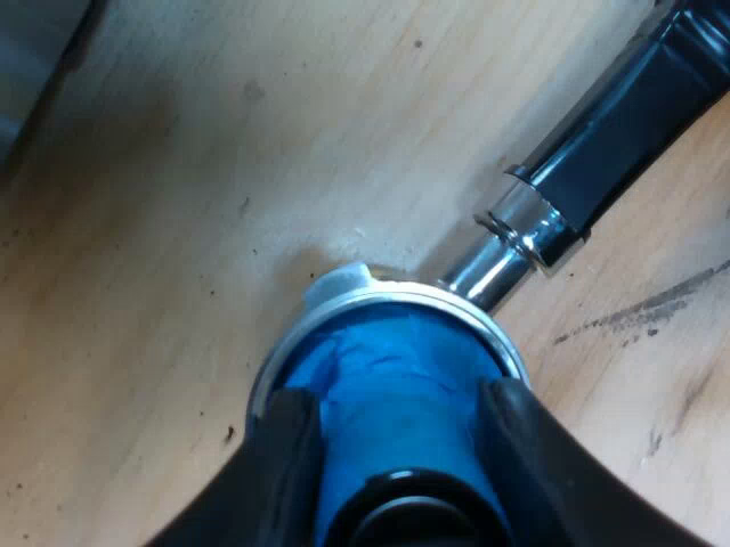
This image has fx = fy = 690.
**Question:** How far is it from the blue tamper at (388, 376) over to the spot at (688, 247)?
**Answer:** 111 millimetres

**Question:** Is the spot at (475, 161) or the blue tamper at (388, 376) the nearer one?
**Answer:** the blue tamper at (388, 376)

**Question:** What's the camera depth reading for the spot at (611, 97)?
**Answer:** 162 millimetres

